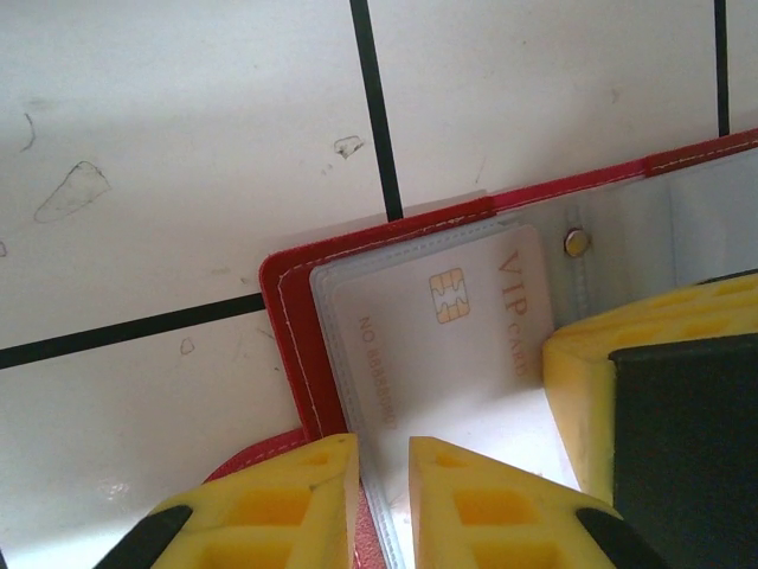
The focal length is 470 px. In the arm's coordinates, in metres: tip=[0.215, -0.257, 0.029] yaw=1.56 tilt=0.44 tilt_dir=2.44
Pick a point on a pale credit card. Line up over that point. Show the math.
Pale credit card: pixel (450, 333)
Spot straight below the gripper: (369, 436)
Error right in the image ≈ 0.020 m
Error up in the image ≈ 0.022 m
Image right, in the arm's axes = (cos(yaw), sin(yaw)) = (cos(1.56), sin(1.56)) = (0.011, 1.000)
Image up, in the arm's axes = (-sin(yaw), cos(yaw)) = (-1.000, 0.011)
Move = error right × image right + error up × image up = 0.020 × (0.011, 1.000) + 0.022 × (-1.000, 0.011) = (-0.022, 0.020) m
Goal = tip + move = (0.215, -0.257) + (-0.022, 0.020) = (0.193, -0.237) m
Length of the move = √((-0.022)² + 0.020²) = 0.030 m
Lined up already (within 0.02 m)? 0.030 ≥ 0.02, so no
